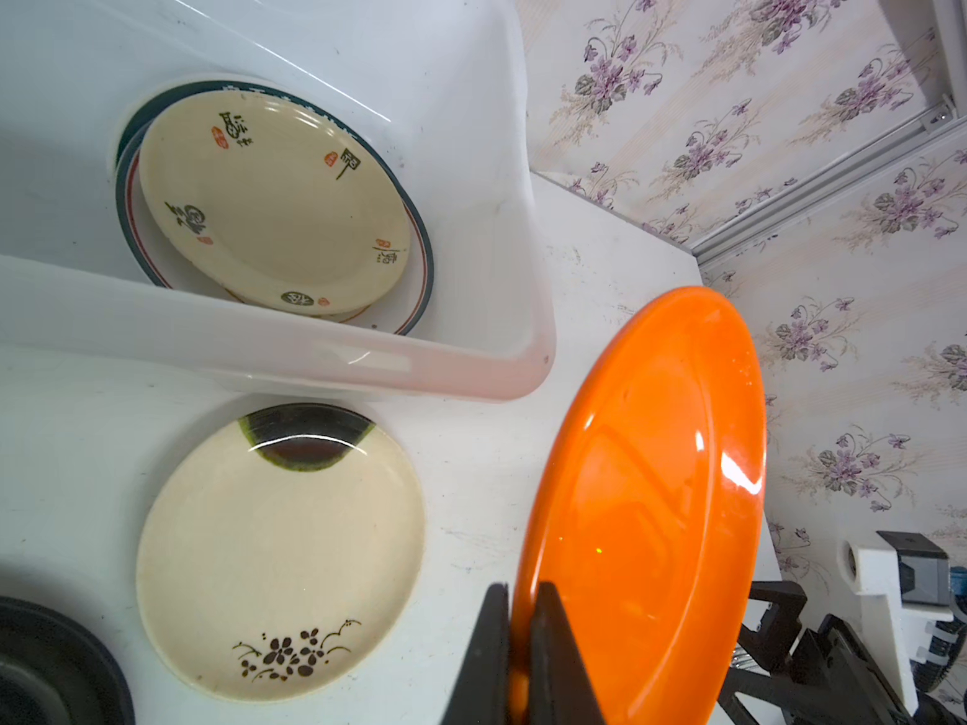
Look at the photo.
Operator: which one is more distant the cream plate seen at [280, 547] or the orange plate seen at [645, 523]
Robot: The cream plate
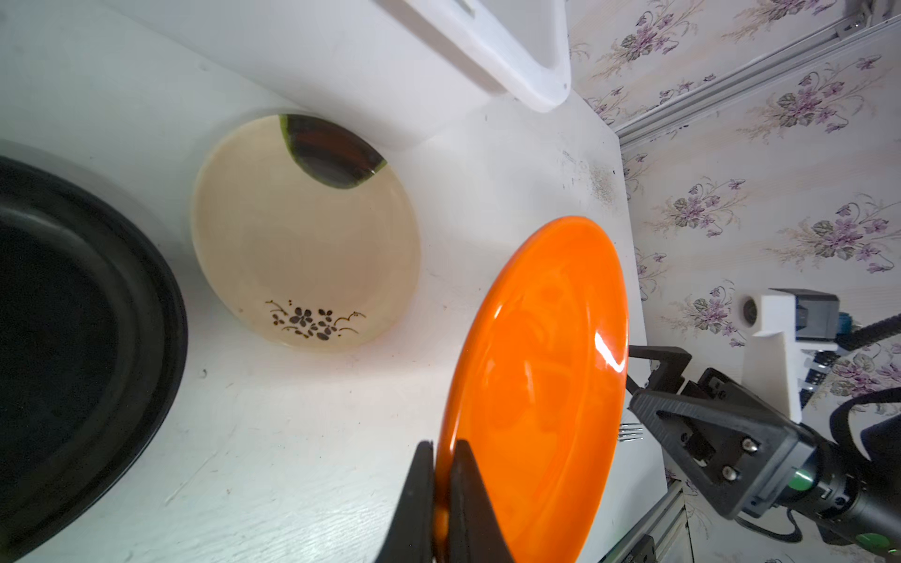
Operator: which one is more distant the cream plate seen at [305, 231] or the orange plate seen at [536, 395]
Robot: The cream plate
